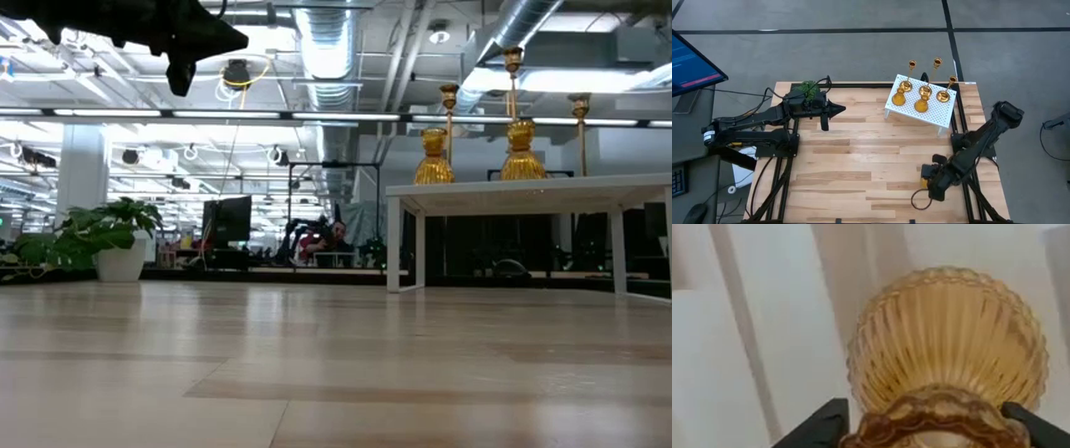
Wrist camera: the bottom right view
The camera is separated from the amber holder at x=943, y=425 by 7.7 cm.
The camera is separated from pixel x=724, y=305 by 17.9 cm.
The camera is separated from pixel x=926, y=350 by 10.2 cm.
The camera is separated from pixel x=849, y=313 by 17.1 cm.
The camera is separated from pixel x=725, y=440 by 19.3 cm.
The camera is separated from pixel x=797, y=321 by 17.6 cm.
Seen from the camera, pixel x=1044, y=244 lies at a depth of 15.6 cm.
